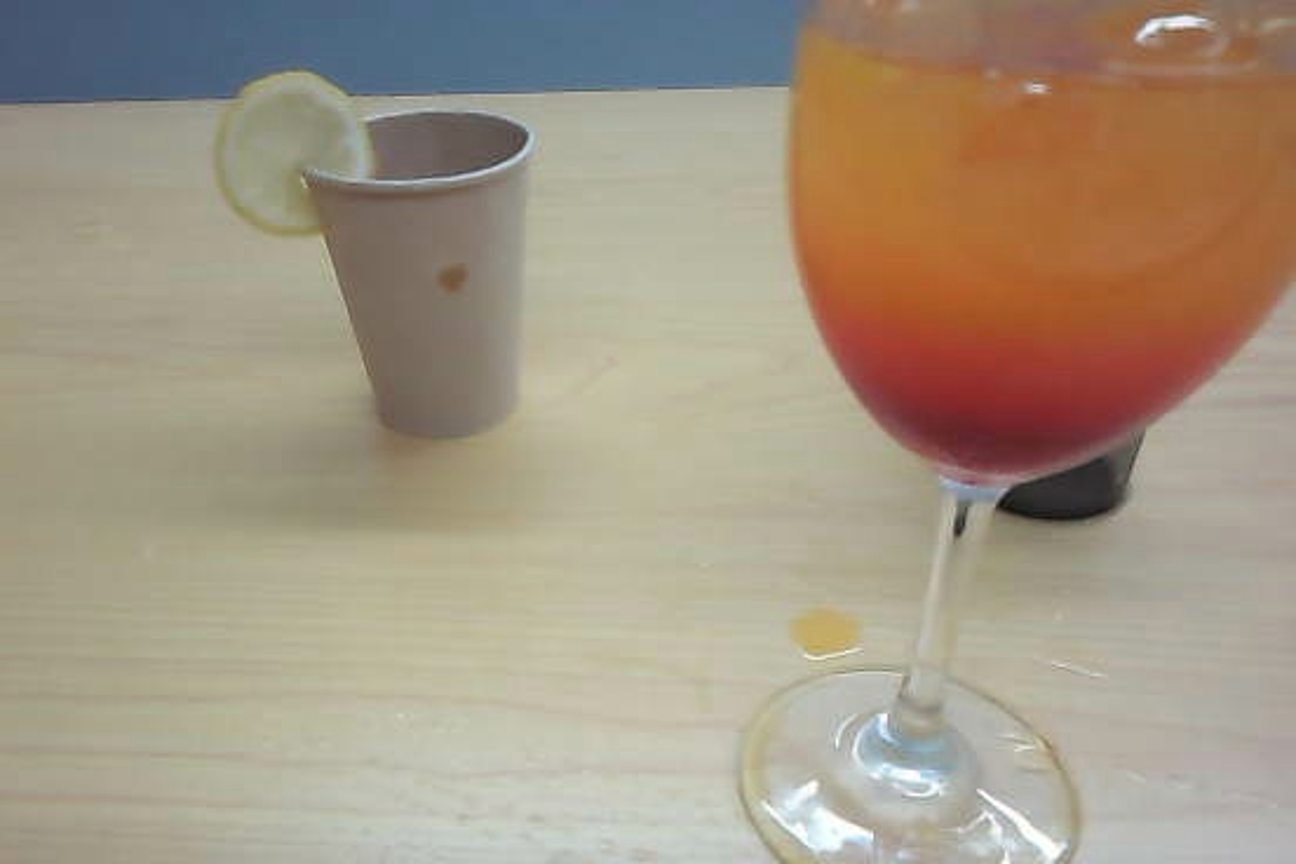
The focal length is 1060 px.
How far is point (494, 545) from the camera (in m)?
0.333
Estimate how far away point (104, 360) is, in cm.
44.3
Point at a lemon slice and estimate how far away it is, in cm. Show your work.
Location: (292, 123)
Opposite edges: (236, 207), (342, 91)
Size in pixels = √((342 - 236)² + (207 - 91)²) = 157 px
Real size ≈ 4.8 cm
Depth = focal length · real size / size in pixels = 1060 · 4.8 / 157 = 32.4 cm
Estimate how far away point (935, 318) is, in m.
0.148
